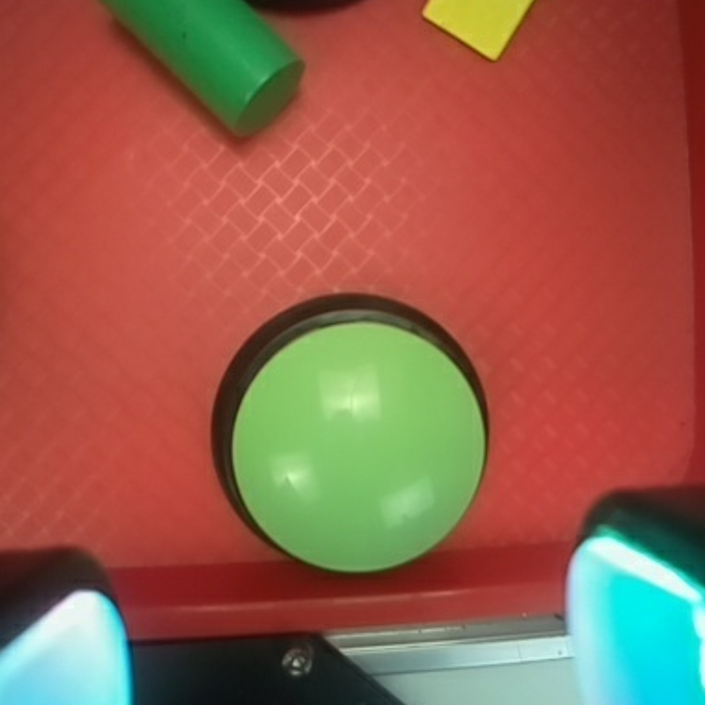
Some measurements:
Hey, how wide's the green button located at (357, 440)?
79 mm.
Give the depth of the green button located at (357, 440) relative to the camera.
171 mm.
